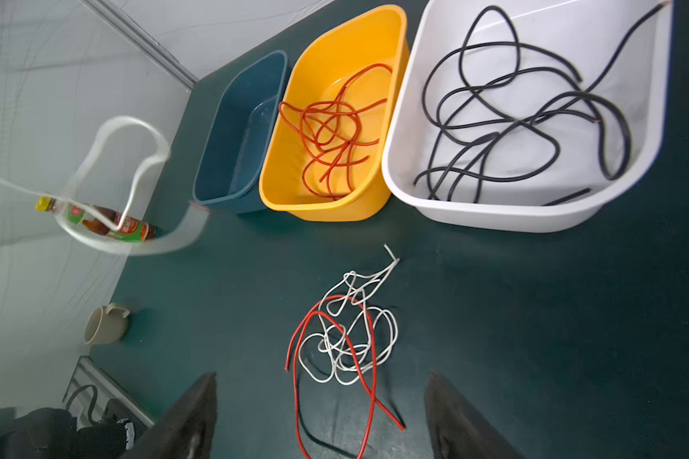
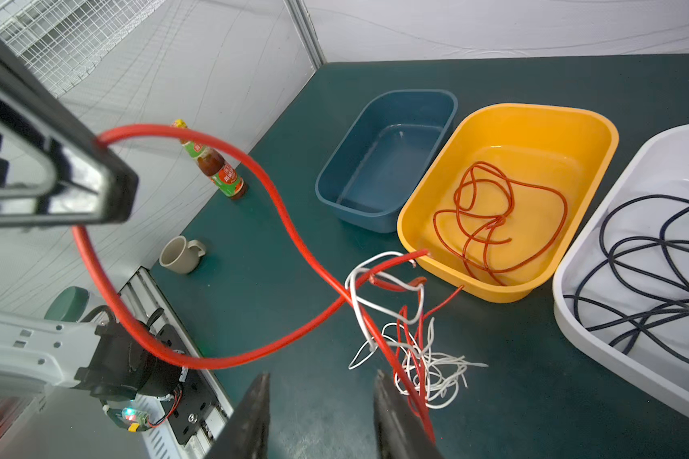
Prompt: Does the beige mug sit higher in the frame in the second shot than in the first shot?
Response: yes

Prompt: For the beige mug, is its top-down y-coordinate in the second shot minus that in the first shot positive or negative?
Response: negative

